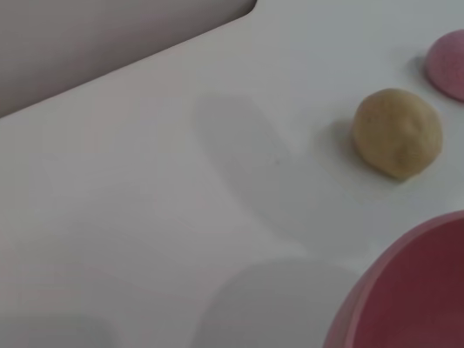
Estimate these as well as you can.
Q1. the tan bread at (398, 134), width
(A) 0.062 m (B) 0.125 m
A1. A

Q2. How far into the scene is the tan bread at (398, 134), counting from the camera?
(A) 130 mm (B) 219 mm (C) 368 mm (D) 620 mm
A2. C

